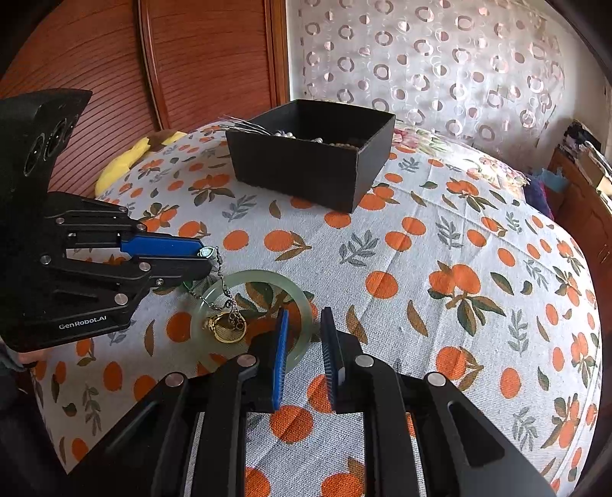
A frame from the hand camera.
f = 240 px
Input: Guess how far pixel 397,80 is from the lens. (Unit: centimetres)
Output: around 139.9 cm
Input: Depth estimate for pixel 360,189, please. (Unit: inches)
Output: around 7.0 in
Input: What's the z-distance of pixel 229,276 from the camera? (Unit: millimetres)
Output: around 150 mm
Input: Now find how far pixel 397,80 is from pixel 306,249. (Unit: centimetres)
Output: around 204.1 cm
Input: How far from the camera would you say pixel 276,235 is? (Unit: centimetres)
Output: around 17.5 cm
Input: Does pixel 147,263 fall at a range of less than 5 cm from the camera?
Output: nope
